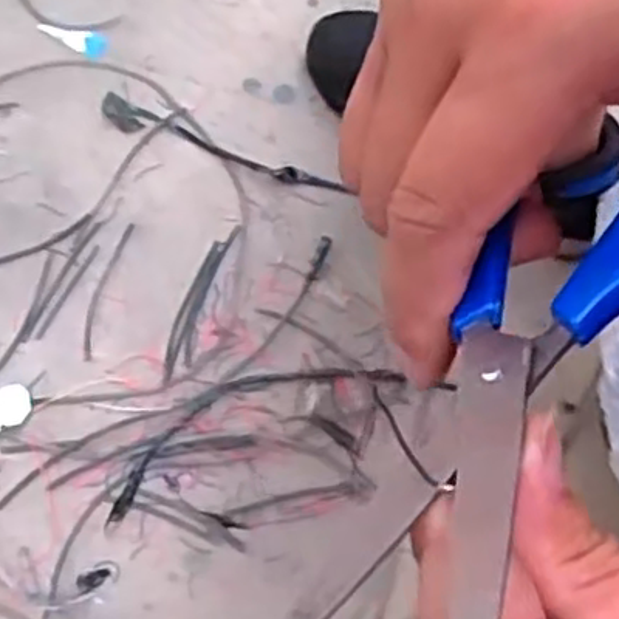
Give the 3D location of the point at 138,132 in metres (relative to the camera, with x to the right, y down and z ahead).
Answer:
(-0.141, -0.146, 0.775)

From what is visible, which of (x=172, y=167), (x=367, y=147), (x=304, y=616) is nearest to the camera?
(x=367, y=147)

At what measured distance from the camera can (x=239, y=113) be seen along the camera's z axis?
2.547 feet

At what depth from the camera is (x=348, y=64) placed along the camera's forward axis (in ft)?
2.533

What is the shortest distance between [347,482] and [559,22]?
55.9cm

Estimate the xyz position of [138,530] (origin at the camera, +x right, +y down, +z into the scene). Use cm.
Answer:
(-12.6, 16.2, 69.7)

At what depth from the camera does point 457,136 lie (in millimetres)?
185

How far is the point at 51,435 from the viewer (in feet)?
2.332

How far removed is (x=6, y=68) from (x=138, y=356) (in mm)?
270

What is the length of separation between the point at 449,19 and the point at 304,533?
0.556 m

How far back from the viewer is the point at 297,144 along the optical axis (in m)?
0.768

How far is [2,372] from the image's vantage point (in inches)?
28.46

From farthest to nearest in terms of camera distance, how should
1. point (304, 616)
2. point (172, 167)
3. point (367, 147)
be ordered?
point (172, 167)
point (304, 616)
point (367, 147)

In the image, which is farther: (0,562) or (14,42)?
(14,42)

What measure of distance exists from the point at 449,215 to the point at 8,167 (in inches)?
25.38

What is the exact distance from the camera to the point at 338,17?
76.4 centimetres

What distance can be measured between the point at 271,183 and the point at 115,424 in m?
0.227

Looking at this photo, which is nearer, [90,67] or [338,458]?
[338,458]

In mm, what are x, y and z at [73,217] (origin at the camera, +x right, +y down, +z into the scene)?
(-190, -74, 757)

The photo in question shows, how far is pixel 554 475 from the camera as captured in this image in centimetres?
16.9

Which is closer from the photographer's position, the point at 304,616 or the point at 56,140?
the point at 304,616

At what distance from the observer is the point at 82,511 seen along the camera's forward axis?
69.9 cm

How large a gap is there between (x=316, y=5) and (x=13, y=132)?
0.906ft
